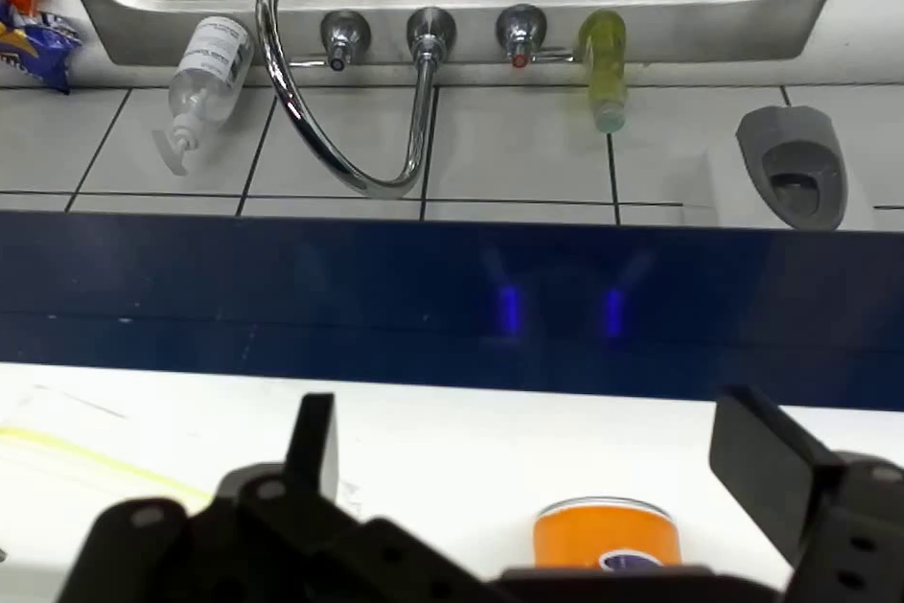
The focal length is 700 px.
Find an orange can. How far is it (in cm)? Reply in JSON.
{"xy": [610, 533], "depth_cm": 26.3}
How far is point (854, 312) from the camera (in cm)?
22.5
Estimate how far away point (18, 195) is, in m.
0.821
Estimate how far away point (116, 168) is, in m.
0.836
